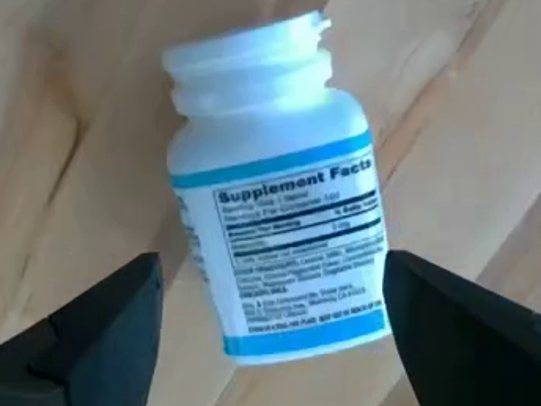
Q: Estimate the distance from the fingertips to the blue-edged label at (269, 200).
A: Close to 1.8 cm.
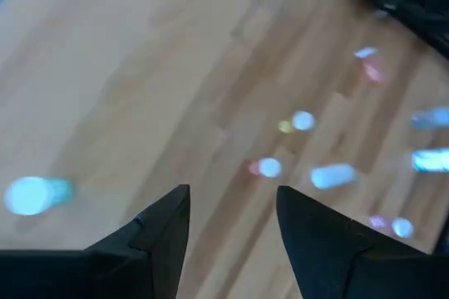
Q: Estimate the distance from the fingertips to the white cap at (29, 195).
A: Close to 15.5 cm.
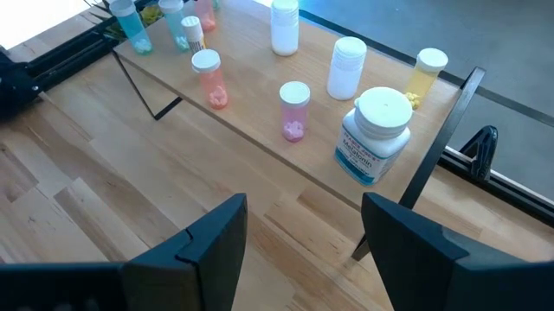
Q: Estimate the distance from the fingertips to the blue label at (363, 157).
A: Close to 13.5 cm.
